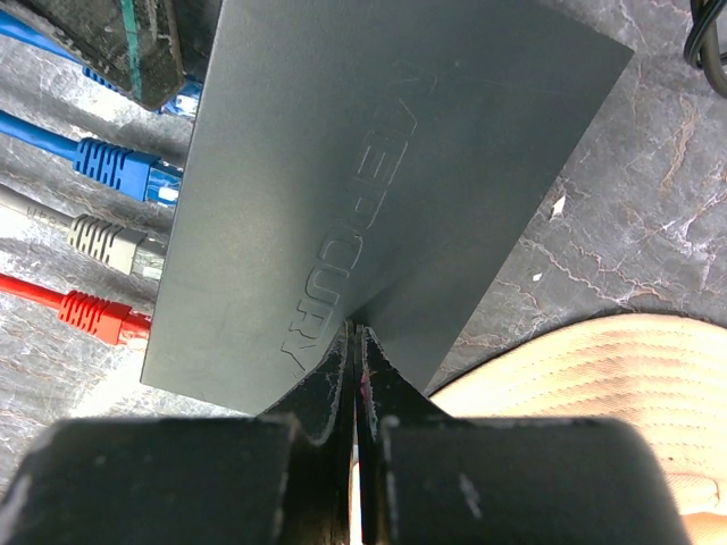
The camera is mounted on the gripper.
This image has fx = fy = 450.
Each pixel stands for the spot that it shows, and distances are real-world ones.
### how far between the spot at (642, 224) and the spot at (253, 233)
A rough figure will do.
Around 14 centimeters.

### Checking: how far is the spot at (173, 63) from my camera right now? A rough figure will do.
Around 11 centimeters.

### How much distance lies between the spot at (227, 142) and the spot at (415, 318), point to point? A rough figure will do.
Around 8 centimeters.

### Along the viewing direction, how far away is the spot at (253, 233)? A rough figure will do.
Around 13 centimeters.

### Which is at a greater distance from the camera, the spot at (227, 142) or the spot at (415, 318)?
The spot at (415, 318).

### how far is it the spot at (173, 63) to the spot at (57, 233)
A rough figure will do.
Around 9 centimeters.

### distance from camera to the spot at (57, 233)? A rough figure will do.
Around 16 centimeters.

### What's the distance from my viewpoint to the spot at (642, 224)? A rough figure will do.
Around 16 centimeters.

